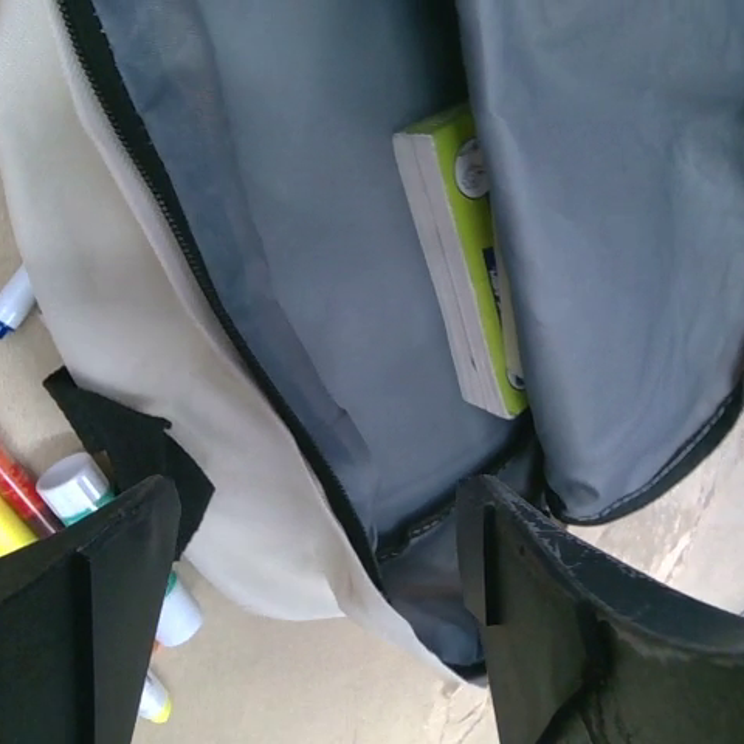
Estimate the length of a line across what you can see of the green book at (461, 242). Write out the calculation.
Real span ≈ 13.2 cm
Endpoints: (429, 119), (507, 417)
Apparent span = √((507 − 429)² + (417 − 119)²) = 308 px
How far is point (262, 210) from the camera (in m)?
0.234
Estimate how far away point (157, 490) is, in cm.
13.1
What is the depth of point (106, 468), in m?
0.222
